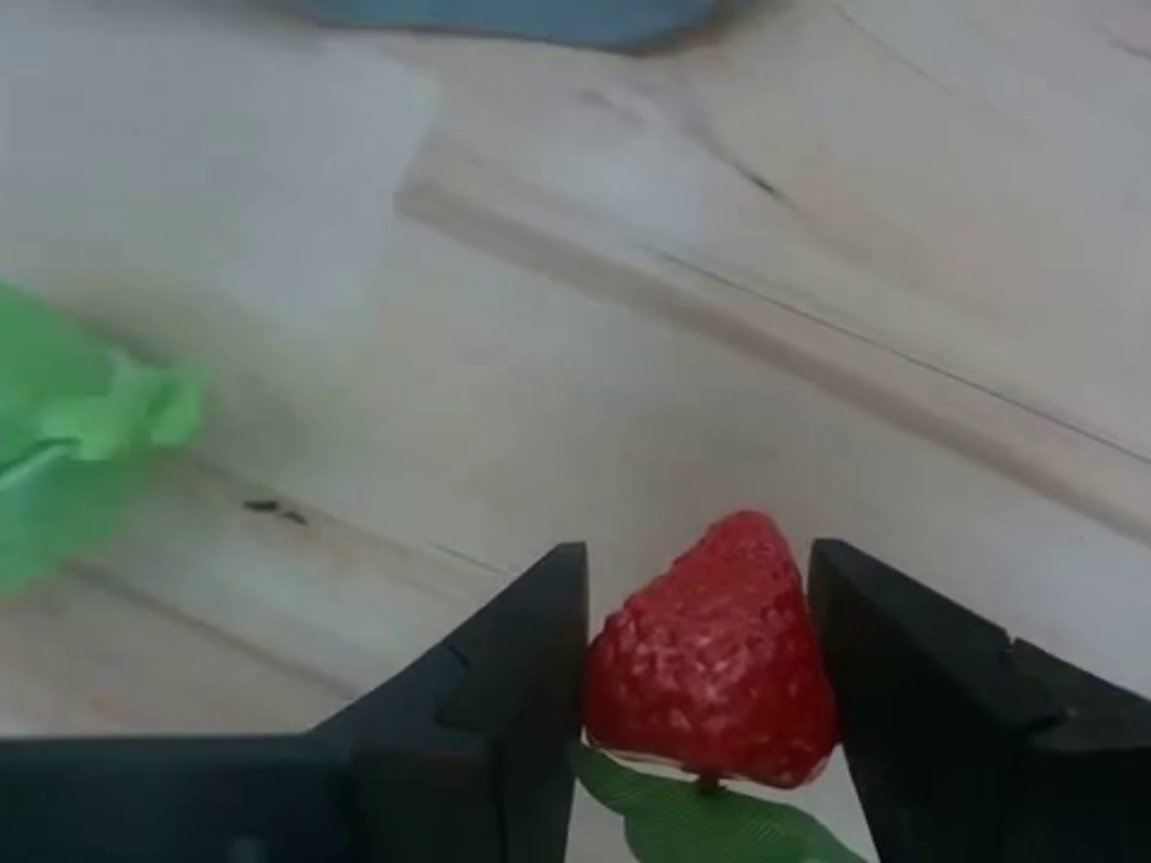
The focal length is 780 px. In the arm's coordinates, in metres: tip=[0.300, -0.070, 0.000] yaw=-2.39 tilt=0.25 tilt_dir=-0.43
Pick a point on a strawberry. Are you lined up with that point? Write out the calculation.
Strawberry: at (710, 698)
Going straight down, the gripper lands at: (701, 569)
Gap right in the image ~ 0.002 m
Gap up in the image ~ -0.006 m
Image right, in the arm's axes = (cos(yaw), sin(yaw)) = (cos(-2.39), sin(-2.39)) = (-0.731, -0.683)
Image up, in the arm's axes = (-sin(yaw), cos(yaw)) = (0.683, -0.731)
Move = gap right * image right + gap up * image up = 0.002 * (-0.731, -0.683) + (-0.006) * (0.683, -0.731) = (-0.006, 0.003) m
New position = tip + move = (0.300, -0.070) + (-0.006, 0.003) = (0.294, -0.067) m
Length of the move = sqrt((-0.006)**2 + 0.003**2) = 0.007 m
Lined up (within 0.02 m)? 0.007 < 0.02, so yes
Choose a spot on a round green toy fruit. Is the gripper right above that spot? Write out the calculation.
Round green toy fruit: at (17, 423)
Going straight down, the gripper lands at: (701, 569)
Gap right in the image ~ -0.081 m
Gap up in the image ~ 0.021 m
Image right, in the arm's axes = (cos(yaw), sin(yaw)) = (cos(-2.39), sin(-2.39)) = (-0.731, -0.683)
Image up, in the arm's axes = (-sin(yaw), cos(yaw)) = (0.683, -0.731)
Move = gap right * image right + gap up * image up = -0.081 * (-0.731, -0.683) + 0.021 * (0.683, -0.731) = (0.074, 0.040) m
New position = tip + move = (0.300, -0.070) + (0.074, 0.040) = (0.374, -0.030) m
Length of the move = sqrt(0.074**2 + 0.040**2) = 0.084 m
Lined up (within 0.02 m)? 0.084 >= 0.02, so no
